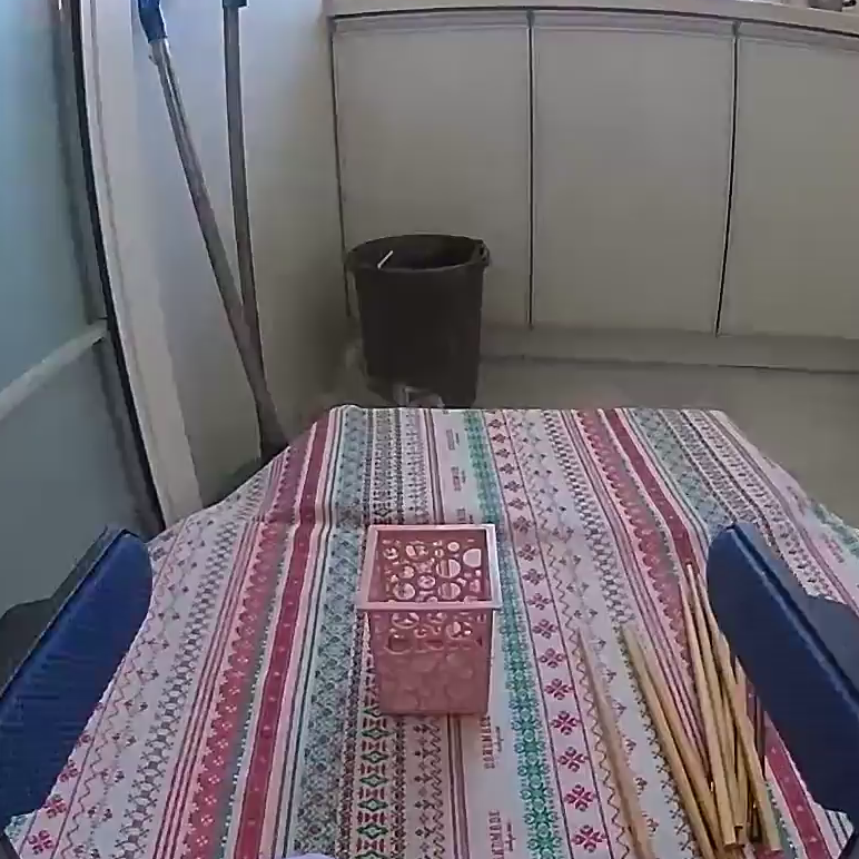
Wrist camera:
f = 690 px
1. If held right in front of the wrist camera, which would block less of the view, the dark bin seen at [417, 286] or the pink basket seen at [447, 658]?
the pink basket
2. Along a one-metre shelf, which could you line up more of, end to end: the dark bin seen at [417, 286] or the pink basket seen at [447, 658]?
the pink basket
